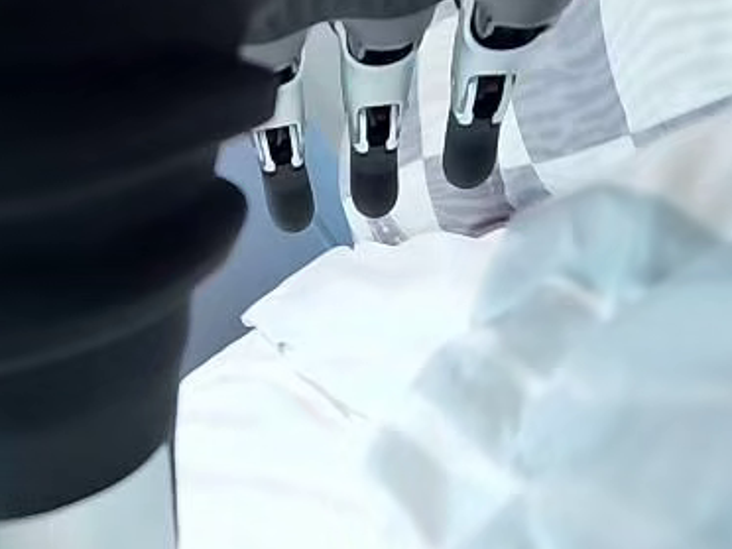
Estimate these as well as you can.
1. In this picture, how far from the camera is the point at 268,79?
2.7 inches
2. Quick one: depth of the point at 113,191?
2.3 inches
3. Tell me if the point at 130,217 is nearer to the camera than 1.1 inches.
no
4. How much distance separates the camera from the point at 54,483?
2.9 inches
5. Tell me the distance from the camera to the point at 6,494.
2.9 inches
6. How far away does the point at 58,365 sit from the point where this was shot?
2.6 inches
